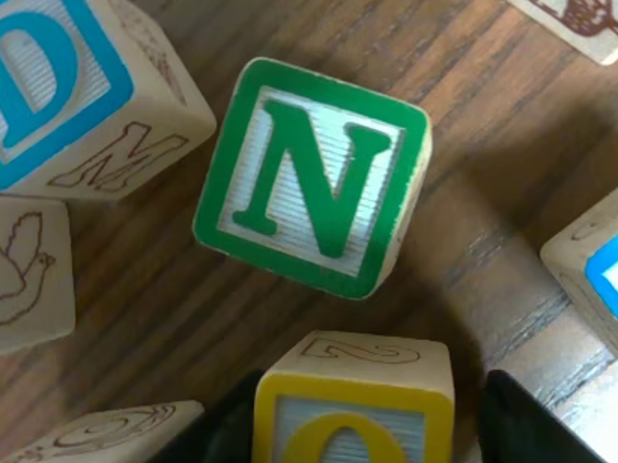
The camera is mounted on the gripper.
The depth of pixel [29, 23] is 8.4 cm.
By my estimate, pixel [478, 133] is 9.5 cm from the camera.
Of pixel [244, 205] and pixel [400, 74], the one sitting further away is pixel [400, 74].
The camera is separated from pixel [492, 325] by 9.5 cm.
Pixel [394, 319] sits 10.0 cm from the camera.
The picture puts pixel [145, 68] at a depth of 8.7 cm.
